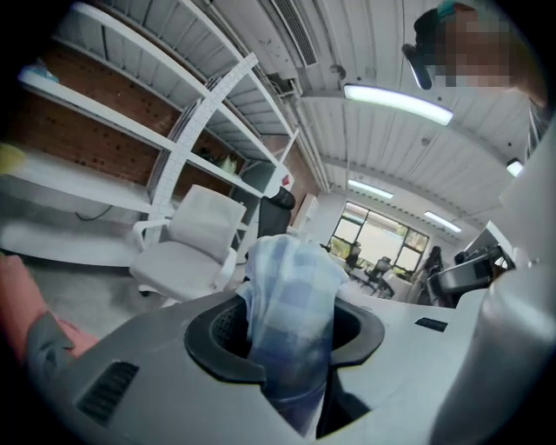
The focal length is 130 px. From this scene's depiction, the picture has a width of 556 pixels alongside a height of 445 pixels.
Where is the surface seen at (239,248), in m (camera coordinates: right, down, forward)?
(-0.528, 0.326, 1.605)

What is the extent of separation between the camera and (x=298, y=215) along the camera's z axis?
4332mm

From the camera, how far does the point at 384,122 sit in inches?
58.79

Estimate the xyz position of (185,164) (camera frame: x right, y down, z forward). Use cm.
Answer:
(-110.9, -67.0, 126.4)

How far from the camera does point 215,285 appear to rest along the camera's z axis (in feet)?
2.277

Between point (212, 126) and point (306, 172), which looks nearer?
point (212, 126)

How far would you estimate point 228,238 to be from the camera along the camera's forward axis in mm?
926

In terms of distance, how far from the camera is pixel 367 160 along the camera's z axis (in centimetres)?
267.4

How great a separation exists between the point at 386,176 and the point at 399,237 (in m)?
2.829

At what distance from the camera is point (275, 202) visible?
1.342 meters

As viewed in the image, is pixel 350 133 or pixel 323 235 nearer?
pixel 350 133

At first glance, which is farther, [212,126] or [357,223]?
[357,223]

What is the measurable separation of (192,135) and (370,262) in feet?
18.889

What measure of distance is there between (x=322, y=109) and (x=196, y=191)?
2498 millimetres

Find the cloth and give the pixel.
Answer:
(291, 282)

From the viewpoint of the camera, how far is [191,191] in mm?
873

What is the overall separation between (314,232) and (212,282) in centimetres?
487.1

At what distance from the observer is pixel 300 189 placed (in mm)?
3860
